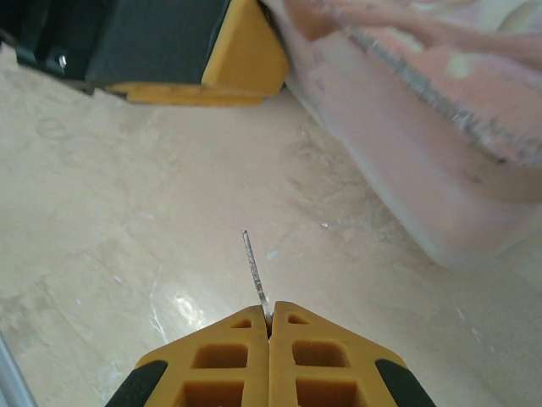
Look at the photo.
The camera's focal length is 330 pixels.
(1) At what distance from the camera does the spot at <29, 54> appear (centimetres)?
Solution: 10.4 centimetres
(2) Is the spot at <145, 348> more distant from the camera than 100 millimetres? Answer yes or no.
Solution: yes
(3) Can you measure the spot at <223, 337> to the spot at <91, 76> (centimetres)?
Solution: 9.2 centimetres
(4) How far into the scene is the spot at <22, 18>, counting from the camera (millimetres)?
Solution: 102 millimetres
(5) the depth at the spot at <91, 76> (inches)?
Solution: 4.3 inches
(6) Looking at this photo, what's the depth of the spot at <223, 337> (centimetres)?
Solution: 7.3 centimetres
